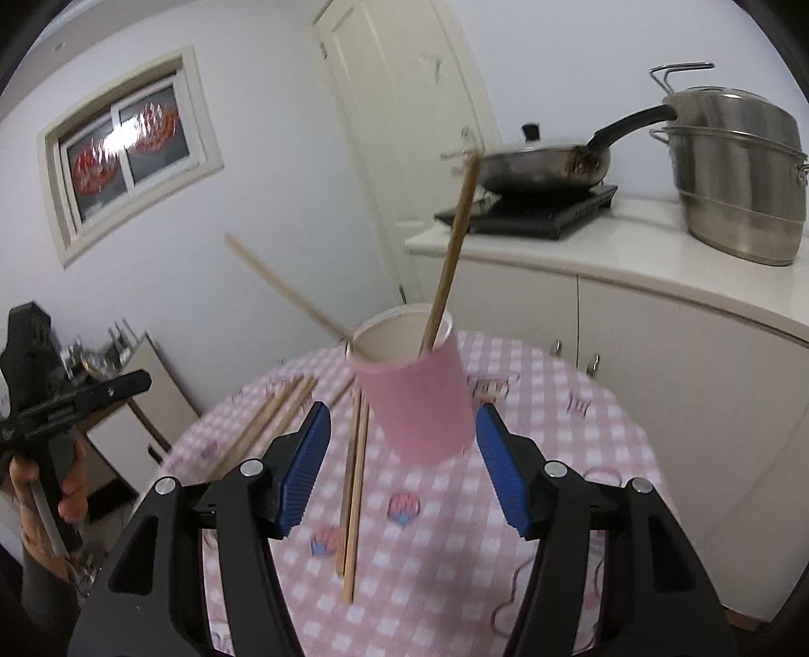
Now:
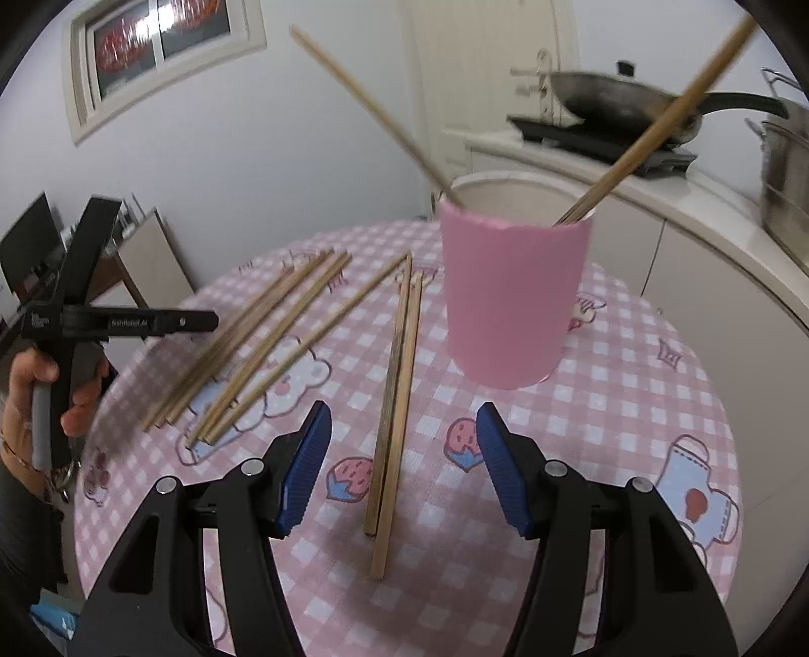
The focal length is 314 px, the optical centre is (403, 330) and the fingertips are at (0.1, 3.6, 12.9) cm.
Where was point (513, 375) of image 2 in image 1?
[436, 454]
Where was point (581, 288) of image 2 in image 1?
[497, 369]
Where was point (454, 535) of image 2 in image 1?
[397, 569]
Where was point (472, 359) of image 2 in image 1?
[399, 449]
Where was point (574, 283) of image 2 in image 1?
[462, 382]
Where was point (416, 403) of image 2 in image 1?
[367, 485]
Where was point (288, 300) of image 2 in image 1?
[273, 421]
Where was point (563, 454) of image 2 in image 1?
[476, 505]
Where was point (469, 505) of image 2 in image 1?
[406, 549]
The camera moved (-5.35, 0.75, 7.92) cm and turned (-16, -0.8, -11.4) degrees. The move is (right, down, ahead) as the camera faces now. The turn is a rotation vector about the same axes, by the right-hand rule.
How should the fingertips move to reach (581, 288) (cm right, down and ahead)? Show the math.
In image 1: (497, 369)
Lens distortion: too large to triangulate
Depth by eye ≈ 24.6 cm
Right of the camera ≈ 15.9 cm
Down from the camera ≈ -3.7 cm
From the fingertips = (right, down, depth) − fingertips = (15.9, -3.7, 24.6) − (0.1, 3.6, 12.9) = (15.8, -7.3, 11.7) cm
If I closed now, would that point be between the fingertips? no
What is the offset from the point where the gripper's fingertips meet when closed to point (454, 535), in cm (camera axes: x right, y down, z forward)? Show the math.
In image 1: (397, 569)
Lens distortion: too large to triangulate
Depth by eye ≈ 12.7 cm
Right of the camera ≈ 2.5 cm
Down from the camera ≈ 9.9 cm
From the fingertips = (right, down, depth) − fingertips = (2.5, 9.9, 12.7) − (0.1, 3.6, 12.9) = (2.4, 6.3, -0.2) cm
If I closed now, would that point be between the fingertips? no
